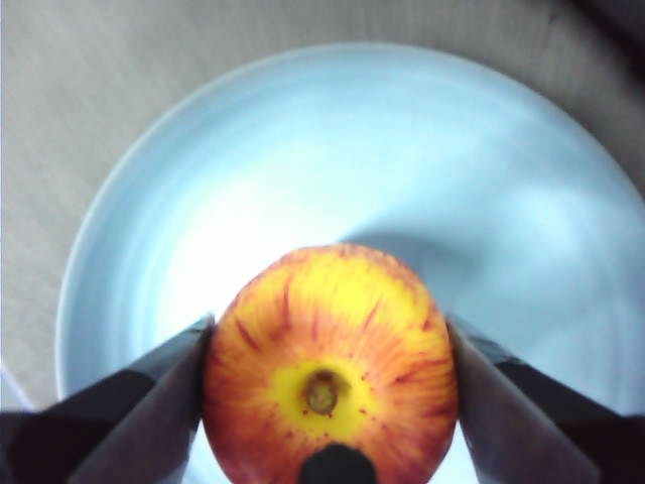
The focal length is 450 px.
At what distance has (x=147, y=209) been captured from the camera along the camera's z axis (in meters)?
0.168

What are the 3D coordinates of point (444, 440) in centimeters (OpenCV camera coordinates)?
(1.9, 3.2, 7.4)

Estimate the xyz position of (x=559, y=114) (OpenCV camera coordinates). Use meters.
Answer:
(0.074, -0.041, 0.148)

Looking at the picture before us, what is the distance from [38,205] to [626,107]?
230 mm

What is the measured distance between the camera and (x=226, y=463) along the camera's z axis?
74 mm

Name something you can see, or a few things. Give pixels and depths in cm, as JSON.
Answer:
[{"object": "plate", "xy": [403, 182], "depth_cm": 16.4}, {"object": "apple", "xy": [332, 387], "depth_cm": 9.7}]

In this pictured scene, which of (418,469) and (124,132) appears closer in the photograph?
(418,469)

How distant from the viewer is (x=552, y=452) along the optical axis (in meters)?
0.054

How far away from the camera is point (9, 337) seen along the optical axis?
191 mm

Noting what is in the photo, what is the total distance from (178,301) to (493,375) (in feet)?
0.416

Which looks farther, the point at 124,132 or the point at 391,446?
the point at 124,132

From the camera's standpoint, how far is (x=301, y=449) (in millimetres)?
95

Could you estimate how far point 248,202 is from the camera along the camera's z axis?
17.2 cm

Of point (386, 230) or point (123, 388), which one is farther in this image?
point (386, 230)

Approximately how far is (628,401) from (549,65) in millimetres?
117

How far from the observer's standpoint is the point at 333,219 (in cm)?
16.8

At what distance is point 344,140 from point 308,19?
52 millimetres

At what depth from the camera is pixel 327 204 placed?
168 mm
